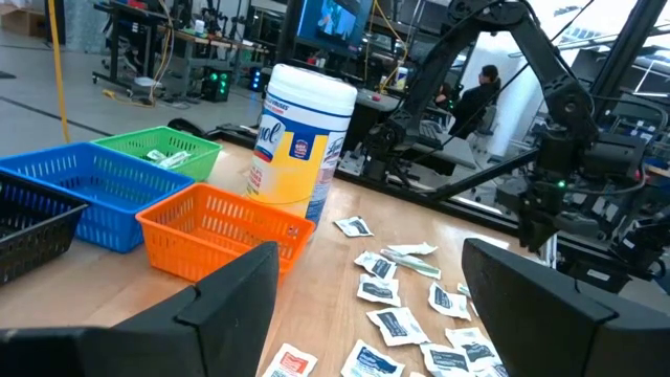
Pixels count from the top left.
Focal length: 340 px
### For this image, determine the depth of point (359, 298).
37.9cm, roughly.

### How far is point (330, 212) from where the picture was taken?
Roughly 57.3cm from the viewpoint.

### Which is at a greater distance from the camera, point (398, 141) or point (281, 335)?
Point (398, 141) is further away.

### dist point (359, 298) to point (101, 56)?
I'd say 535.1cm.

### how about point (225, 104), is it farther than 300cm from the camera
yes

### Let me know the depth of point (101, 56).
Close to 432.8cm.

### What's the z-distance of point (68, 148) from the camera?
About 38.5cm from the camera.

